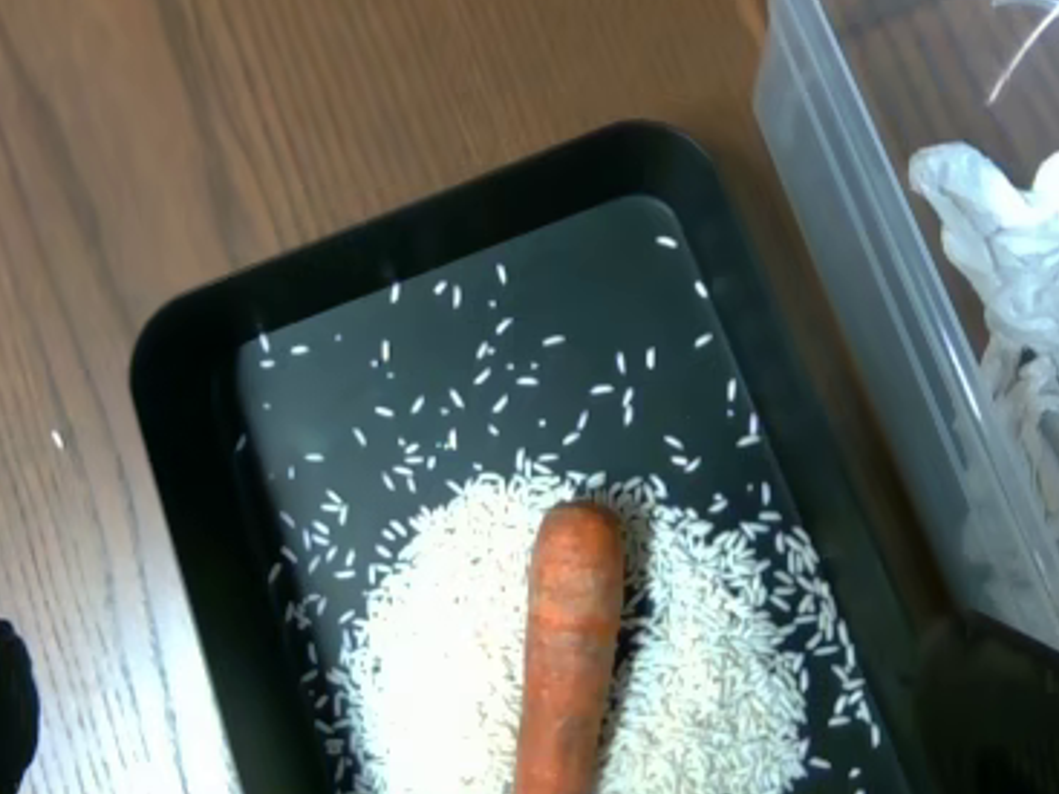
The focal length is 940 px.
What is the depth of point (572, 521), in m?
0.271
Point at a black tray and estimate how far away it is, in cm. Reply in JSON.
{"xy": [564, 217], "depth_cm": 31.0}
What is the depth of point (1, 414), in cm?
33.7
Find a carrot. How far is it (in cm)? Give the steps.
Position in the image: (578, 570)
Endpoints: (525, 676), (609, 683)
Size in pixels = √((609 - 525)² + (683 - 676)²) = 84 px
True size ≈ 2.4 cm
Depth = focal length · true size / size in pixels = 940 · 2.4 / 84 = 26.9 cm
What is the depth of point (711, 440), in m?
0.293
